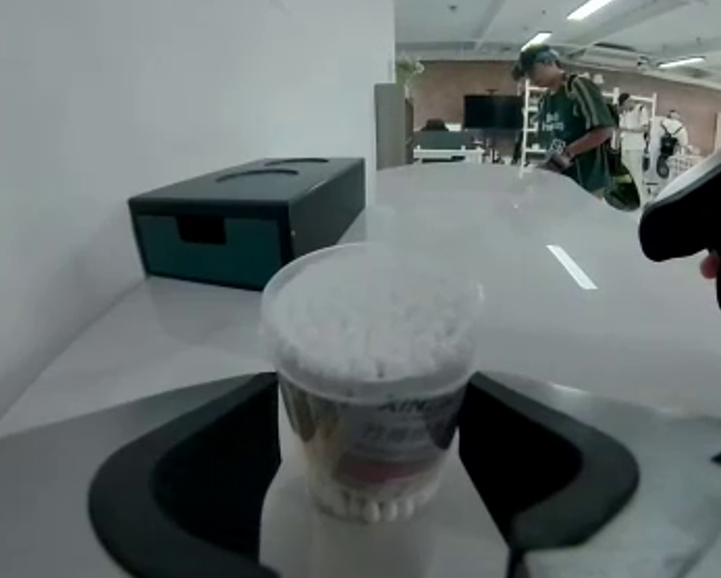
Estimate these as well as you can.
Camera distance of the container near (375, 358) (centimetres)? 6.3 centimetres.
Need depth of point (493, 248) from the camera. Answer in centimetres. 28.9 centimetres.
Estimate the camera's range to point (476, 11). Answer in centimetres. 268.0 centimetres.
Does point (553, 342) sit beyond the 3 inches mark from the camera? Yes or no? Yes.
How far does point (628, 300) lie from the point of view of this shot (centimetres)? 19.5 centimetres.
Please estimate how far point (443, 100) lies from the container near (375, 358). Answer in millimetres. 4215 millimetres.
